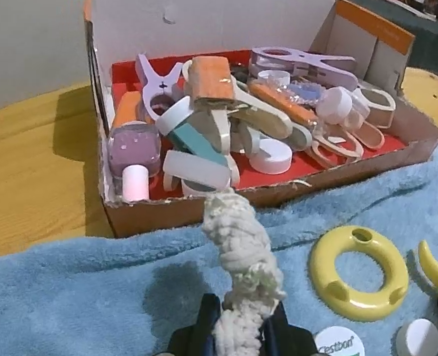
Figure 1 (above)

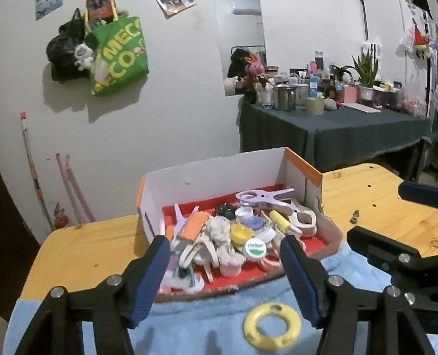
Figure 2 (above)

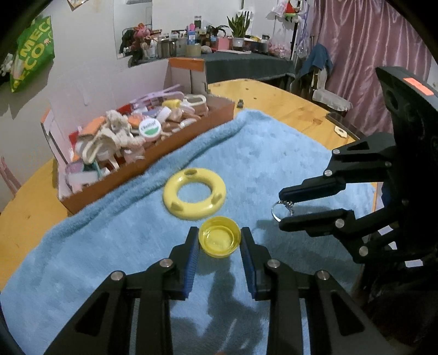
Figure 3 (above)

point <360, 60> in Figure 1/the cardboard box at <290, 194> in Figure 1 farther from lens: Point <360, 60> in Figure 1
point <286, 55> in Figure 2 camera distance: 119.0 cm
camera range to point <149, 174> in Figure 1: 20.2 cm
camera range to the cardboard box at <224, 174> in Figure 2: 41.1 cm
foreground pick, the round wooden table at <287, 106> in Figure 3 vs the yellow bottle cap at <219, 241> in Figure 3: The yellow bottle cap
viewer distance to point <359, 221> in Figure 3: 8.4 cm
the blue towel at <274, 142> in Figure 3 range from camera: 25.9 cm
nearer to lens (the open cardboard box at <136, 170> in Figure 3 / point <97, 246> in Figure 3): Point <97, 246> in Figure 3
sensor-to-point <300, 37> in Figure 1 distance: 34.2 cm
